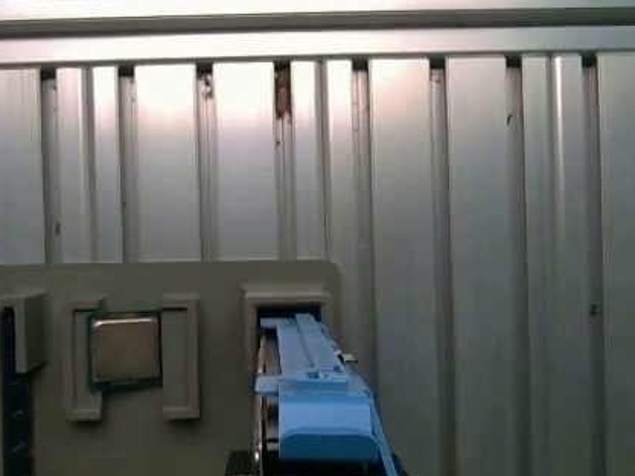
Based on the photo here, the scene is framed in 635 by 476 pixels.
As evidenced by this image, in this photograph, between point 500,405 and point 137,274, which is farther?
point 500,405

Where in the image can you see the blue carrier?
(319, 406)

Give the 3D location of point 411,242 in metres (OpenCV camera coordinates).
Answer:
(0.048, 0.002, 0.317)

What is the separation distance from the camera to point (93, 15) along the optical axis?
300 millimetres

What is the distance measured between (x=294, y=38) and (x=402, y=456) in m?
0.222

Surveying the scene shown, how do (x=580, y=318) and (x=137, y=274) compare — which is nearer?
(x=137, y=274)

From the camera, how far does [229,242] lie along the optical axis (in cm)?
30.7

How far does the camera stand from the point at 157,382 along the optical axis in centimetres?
29.1

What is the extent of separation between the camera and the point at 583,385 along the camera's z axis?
325mm

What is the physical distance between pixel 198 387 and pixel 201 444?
1.19 inches

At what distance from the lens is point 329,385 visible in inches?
5.12

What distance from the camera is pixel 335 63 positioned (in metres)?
0.313

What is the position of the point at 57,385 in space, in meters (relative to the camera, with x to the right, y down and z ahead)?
(-0.129, 0.073, 0.289)

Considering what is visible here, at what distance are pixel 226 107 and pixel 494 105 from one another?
0.455 ft

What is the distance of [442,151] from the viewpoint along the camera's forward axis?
0.321 metres

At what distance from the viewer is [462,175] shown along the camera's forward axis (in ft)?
1.050

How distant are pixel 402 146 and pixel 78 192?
16.8cm
